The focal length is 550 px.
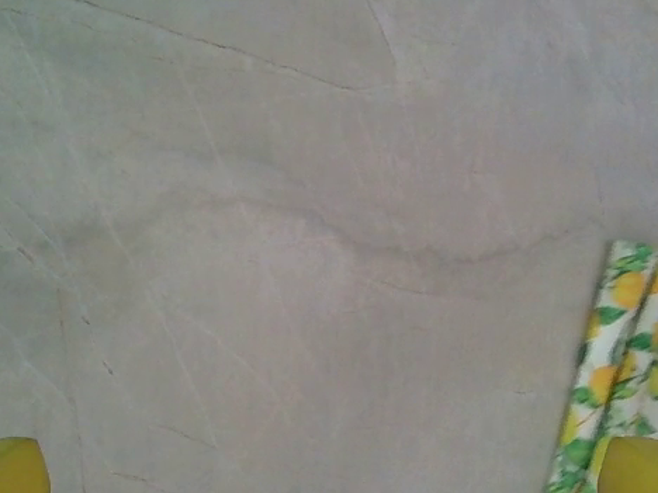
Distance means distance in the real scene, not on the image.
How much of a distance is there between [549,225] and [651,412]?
0.12 m

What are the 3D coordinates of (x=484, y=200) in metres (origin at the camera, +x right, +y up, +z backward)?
(0.068, 0.020, -0.243)

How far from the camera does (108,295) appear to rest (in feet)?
0.50

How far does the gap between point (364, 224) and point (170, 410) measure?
93mm

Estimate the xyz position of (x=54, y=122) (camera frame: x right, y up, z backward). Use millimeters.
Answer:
(-70, 31, -139)

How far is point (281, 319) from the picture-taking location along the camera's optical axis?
18.8 centimetres

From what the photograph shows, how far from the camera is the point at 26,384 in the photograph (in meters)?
0.14

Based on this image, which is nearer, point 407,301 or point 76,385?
point 76,385

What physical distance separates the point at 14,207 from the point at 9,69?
33 millimetres

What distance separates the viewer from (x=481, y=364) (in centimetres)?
25.8

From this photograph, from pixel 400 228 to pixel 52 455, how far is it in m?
0.14

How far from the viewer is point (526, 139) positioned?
256 millimetres

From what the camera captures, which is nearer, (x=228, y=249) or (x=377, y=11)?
(x=228, y=249)

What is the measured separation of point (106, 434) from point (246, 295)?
58mm

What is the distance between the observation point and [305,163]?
0.610 feet

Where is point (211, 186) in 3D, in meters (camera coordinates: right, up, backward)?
(-0.035, 0.018, -0.167)

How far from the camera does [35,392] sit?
0.471ft

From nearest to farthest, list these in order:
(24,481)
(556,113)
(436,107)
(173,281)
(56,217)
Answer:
1. (24,481)
2. (56,217)
3. (173,281)
4. (436,107)
5. (556,113)

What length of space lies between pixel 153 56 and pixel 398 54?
0.09 m

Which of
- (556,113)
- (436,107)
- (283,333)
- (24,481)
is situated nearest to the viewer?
(24,481)

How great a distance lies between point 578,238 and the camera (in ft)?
0.96

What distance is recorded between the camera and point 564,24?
26.2cm

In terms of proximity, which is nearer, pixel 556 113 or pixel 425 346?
pixel 425 346
